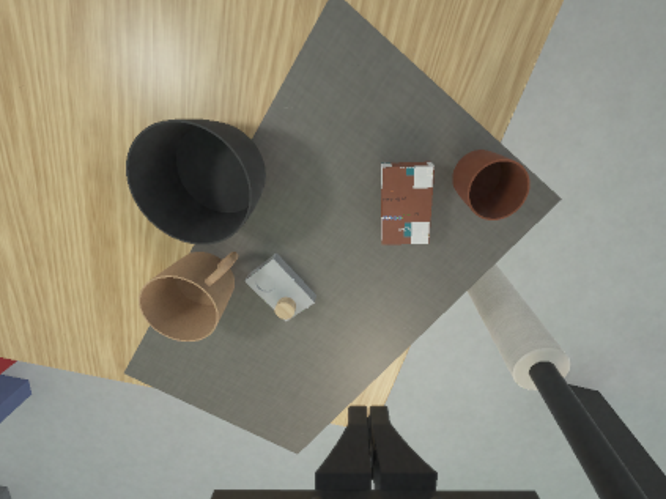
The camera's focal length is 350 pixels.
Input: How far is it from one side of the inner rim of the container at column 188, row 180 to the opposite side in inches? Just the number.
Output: 4.8
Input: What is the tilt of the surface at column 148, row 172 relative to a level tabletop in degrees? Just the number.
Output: 86
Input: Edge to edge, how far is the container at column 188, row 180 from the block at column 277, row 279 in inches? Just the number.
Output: 2.7
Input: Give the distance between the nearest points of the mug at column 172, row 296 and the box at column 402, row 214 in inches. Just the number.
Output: 7.4
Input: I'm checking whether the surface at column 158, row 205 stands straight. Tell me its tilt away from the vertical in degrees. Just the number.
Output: 3
